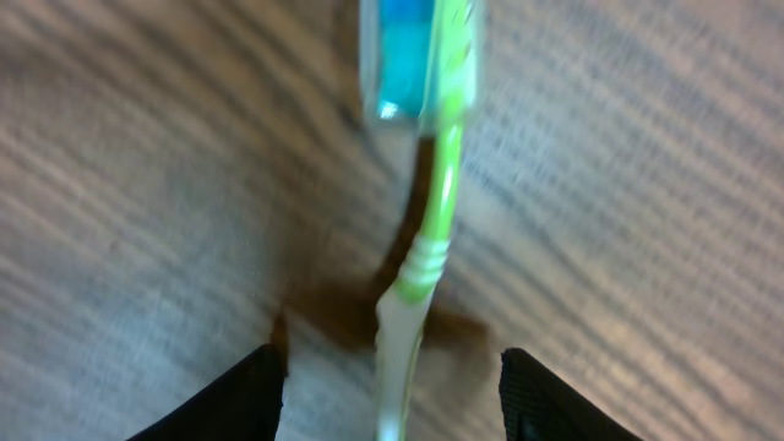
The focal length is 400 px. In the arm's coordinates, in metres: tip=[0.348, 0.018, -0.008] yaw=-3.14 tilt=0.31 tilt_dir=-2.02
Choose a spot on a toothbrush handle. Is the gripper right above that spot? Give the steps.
Toothbrush handle: pixel (423, 246)
Where the gripper would land: (387, 354)
Error right in the picture ≈ 0.008 m
Error up in the picture ≈ 0.028 m
Picture right, in the arm's axes = (cos(yaw), sin(yaw)) = (cos(-3.14), sin(-3.14)) = (-1.000, -0.002)
Picture up, in the arm's axes = (-sin(yaw), cos(yaw)) = (0.002, -1.000)
Move = error right * picture right + error up * picture up = 0.008 * (-1.000, -0.002) + 0.028 * (0.002, -1.000) = (-0.008, -0.028) m
Goal = tip + move = (0.348, 0.018) + (-0.008, -0.028) = (0.340, -0.010) m
Length of the move = sqrt((-0.008)^2 + (-0.028)^2) = 0.029 m
Lined up (within 0.02 m)? 0.029 >= 0.02, so no
